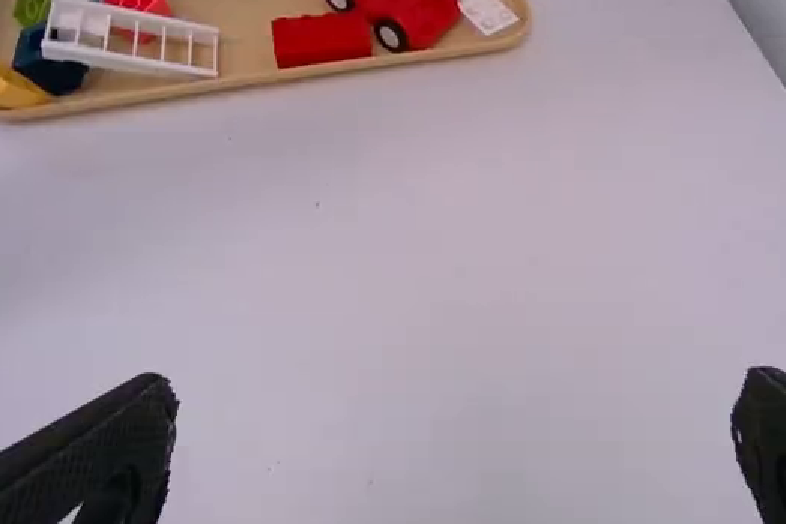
Please estimate how far the light yellow block near x=0, y=87 lies ahead of the gripper tips along its pointing axis. 25.7 centimeters
gripper to the white ladder near x=84, y=23 move?? left right up down fwd back Left: 23.1 centimeters, then up: 0.8 centimeters, then forward: 29.7 centimeters
The light yellow block near x=0, y=87 — left of the gripper or not? Reply YES or NO. YES
